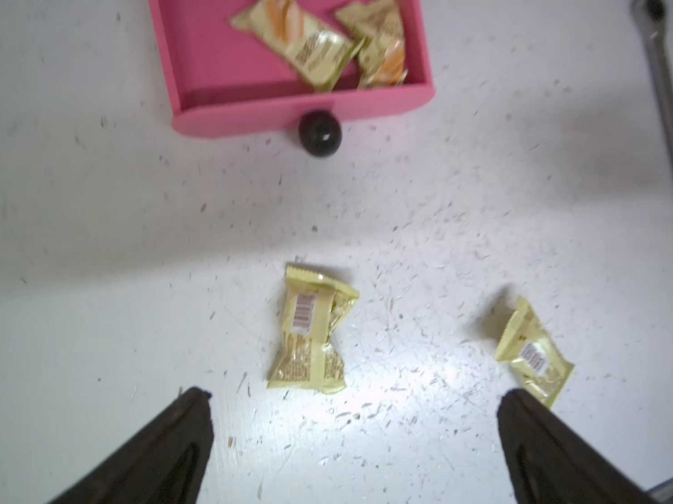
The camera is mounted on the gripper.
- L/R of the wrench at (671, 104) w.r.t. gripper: Right.
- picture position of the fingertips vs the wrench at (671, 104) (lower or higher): Lower.
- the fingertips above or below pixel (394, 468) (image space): Above.
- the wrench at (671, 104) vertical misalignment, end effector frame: 5.7 centimeters up.
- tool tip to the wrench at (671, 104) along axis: 28.0 centimeters.
